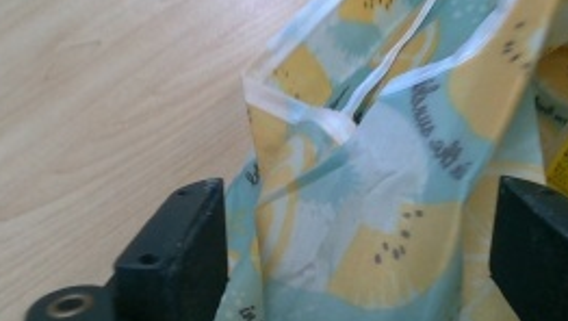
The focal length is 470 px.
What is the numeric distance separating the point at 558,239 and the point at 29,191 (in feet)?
0.639

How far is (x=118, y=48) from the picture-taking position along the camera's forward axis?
237mm

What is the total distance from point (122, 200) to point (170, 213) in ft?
0.365

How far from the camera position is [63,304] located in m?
0.067

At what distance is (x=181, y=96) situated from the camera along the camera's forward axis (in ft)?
0.703

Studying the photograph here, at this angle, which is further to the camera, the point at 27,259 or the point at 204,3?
the point at 204,3

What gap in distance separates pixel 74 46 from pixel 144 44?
3.7cm

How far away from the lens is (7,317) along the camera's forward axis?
6.71 inches

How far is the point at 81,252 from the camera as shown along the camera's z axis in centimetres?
18.0

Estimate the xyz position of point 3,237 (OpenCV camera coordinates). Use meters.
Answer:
(-0.110, 0.030, 0.189)

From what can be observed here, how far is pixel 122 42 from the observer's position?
23.9 centimetres

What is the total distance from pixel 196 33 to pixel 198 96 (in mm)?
40

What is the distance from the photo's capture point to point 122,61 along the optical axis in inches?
9.11

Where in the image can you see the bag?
[360,239]

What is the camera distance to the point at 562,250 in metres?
0.074

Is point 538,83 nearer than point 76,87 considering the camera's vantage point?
Yes

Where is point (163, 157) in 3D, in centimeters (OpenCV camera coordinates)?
(-4.9, -0.1, 19.8)

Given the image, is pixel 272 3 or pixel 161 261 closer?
pixel 161 261
